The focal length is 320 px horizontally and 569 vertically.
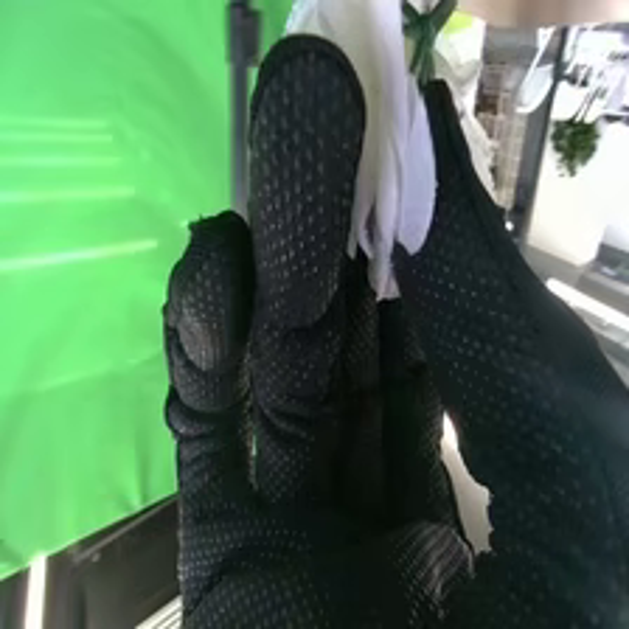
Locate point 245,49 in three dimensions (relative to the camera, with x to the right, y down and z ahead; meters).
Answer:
(-0.070, -0.145, 0.308)

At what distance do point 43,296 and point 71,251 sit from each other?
0.10m

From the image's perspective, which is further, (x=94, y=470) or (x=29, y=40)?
(x=94, y=470)

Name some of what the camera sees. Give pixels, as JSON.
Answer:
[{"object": "white flower", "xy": [400, 155]}]

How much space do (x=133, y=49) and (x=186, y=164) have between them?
0.22m

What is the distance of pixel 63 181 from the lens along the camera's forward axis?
84.0cm

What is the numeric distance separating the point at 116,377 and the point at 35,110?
18.43 inches

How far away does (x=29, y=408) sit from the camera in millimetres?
896

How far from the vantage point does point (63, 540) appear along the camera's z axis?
1.03 meters

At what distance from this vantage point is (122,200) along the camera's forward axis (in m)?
0.93

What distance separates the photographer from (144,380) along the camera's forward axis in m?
1.07

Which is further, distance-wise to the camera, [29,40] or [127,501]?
[127,501]

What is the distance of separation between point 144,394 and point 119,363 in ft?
0.33

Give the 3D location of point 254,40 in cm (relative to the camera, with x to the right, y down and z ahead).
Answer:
(-6.3, -15.1, 31.2)

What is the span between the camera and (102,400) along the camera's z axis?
1012 millimetres

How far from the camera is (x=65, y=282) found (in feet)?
2.92

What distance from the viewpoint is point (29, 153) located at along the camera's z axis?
2.603ft
